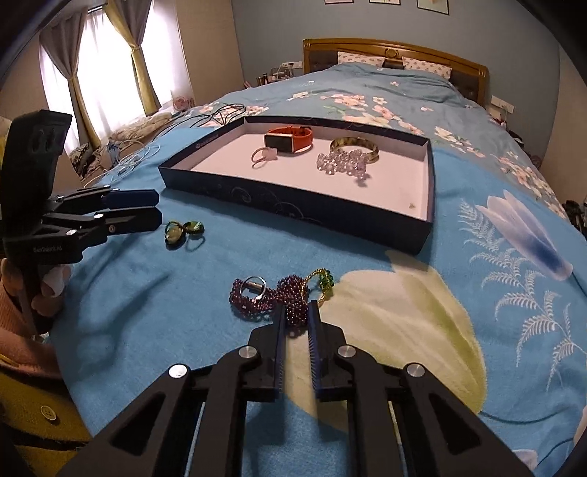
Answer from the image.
Estimate the camera's range to point (282,416). [cm] Answer: Roughly 9.2 cm.
Estimate the camera's range to point (112,281). [cm] Answer: Roughly 15.7 cm.
Estimate the camera's range to point (198,387). [cm] Answer: Roughly 6.0 cm.
